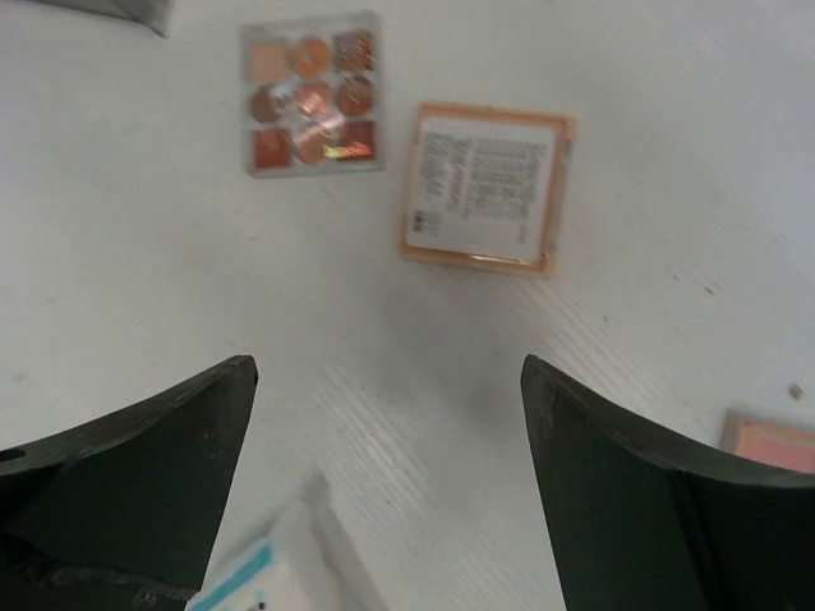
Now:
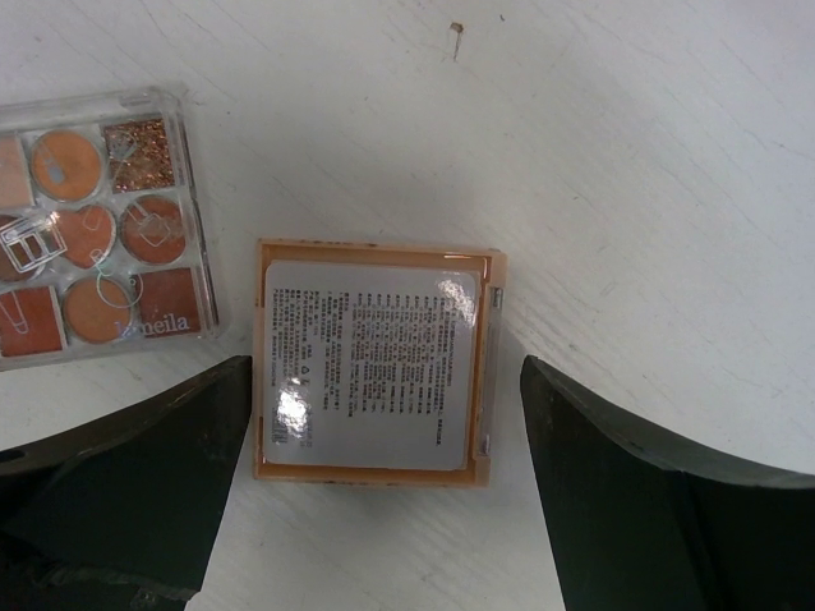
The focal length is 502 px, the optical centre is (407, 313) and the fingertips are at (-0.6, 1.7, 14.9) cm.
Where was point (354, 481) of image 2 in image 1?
[463, 264]
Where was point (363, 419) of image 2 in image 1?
[472, 220]
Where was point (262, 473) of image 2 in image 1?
[404, 252]
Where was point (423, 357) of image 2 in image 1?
[516, 182]
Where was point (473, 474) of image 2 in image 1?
[543, 267]
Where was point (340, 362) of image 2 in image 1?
[462, 181]
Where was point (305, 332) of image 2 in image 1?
[443, 161]
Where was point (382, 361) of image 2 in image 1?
[489, 182]
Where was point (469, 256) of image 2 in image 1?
[552, 118]
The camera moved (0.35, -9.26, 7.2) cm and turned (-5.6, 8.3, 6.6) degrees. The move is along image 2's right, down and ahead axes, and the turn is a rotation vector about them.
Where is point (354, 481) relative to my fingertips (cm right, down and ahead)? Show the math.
Same point in image 1: (463, 264)
Lens distortion: small
Without the rotation = (463, 264) rotated by (5.6, -8.3, -6.6) degrees = (382, 212)
Disparity in y = 212 - 481 = -269 px
Pixels from centre = 212 - 313 = -101 px
Depth = (focal length * move down - pixels from centre * move ahead) / disparity = (502 * (-9.26) - (-101) * 7.2) / (-269) = (-4648.52 - (-727.2)) / (-269) = -3921.32 / (-269) = 14.6 cm
Right of the camera = (x - centre x) * depth / focal length = (354 - 407) * 14.6 / 502 = -1.5 cm
Down from the camera = (y - centre y) * depth / focal length = (481 - 313) * 14.6 / 502 = 4.9 cm
From the fingertips = (right, down, depth) - fingertips = (-1.5, 4.9, 14.6) - (-0.6, 1.7, 14.9) = (-0.9, 3.2, -0.3) cm
Between the fingers? maybe
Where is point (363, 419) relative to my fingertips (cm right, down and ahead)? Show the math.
Same point in image 1: (472, 220)
Lens distortion: small
Without the rotation = (472, 220) rotated by (5.6, -8.3, -6.6) degrees = (386, 166)
Disparity in y = 166 - 419 = -253 px
Pixels from centre = 166 - 313 = -147 px
Depth = (focal length * move down - pixels from centre * move ahead) / disparity = (502 * (-9.26) - (-147) * 7.2) / (-253) = (-4648.52 - (-1058.4)) / (-253) = -3590.12 / (-253) = 14.2 cm
Right of the camera = (x - centre x) * depth / focal length = (363 - 407) * 14.2 / 502 = -1.2 cm
Down from the camera = (y - centre y) * depth / focal length = (419 - 313) * 14.2 / 502 = 3.0 cm
From the fingertips = (right, down, depth) - fingertips = (-1.2, 3.0, 14.2) - (-0.6, 1.7, 14.9) = (-0.6, 1.3, -0.7) cm
Between the fingers? yes
